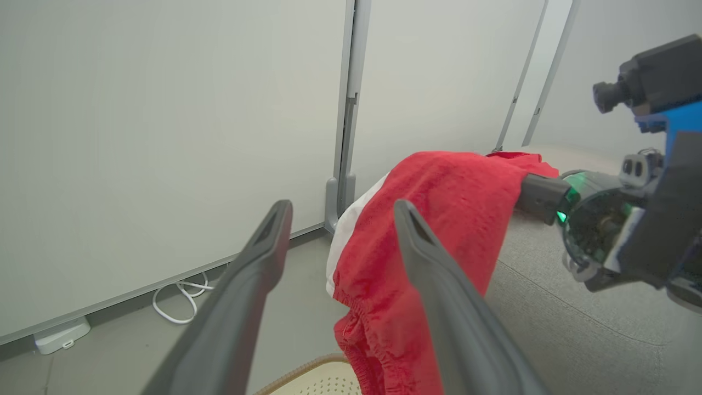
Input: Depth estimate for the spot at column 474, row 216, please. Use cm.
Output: The spot at column 474, row 216 sits about 15.3 cm away.
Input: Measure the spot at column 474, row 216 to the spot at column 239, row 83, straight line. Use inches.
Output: That's roughly 22.8 in.
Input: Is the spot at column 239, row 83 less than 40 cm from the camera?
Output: no
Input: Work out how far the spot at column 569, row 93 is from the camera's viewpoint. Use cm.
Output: 116.5 cm from the camera.
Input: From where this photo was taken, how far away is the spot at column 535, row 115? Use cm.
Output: Depth: 130.6 cm.
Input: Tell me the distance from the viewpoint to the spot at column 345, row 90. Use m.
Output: It's about 0.758 m away.
